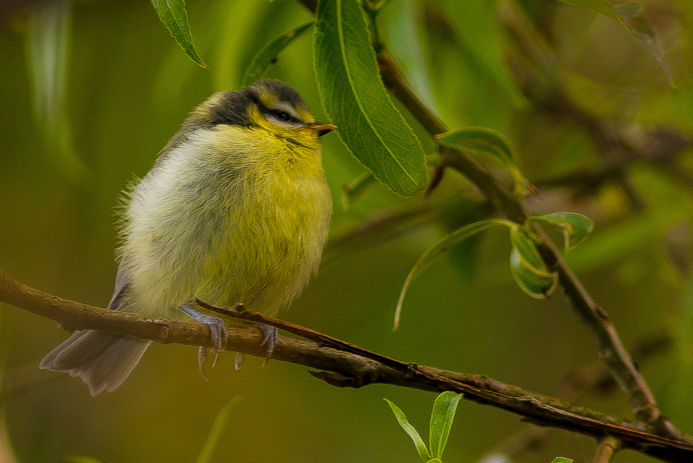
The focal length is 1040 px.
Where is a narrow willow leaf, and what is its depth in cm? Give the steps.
Location: (440, 250)
Endpoints: (394, 316), (497, 218)
Size in pixels = sqrt((497 - 394)**2 + (316 - 218)**2) = 142 px
Real size ~ 3.6 cm
Distance = focal length * real size / size in pixels = 1040 * 3.6 / 142 = 26.4 cm
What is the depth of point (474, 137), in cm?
26.5
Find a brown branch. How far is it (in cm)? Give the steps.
Location: (550, 256)
Endpoints: (381, 53), (681, 436)
Size in pixels = sqrt((681 - 381)**2 + (436 - 53)**2) = 487 px
Real size ~ 12.9 cm
Distance = focal length * real size / size in pixels = 1040 * 12.9 / 487 = 27.5 cm
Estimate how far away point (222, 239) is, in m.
0.31
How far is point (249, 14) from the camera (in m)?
0.34
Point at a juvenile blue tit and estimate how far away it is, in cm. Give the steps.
Location: (215, 227)
Endpoints: (90, 391), (309, 110)
Size in pixels = sqrt((309 - 90)**2 + (391 - 110)**2) = 356 px
Real size ~ 11.0 cm
Distance = focal length * real size / size in pixels = 1040 * 11.0 / 356 = 32.1 cm
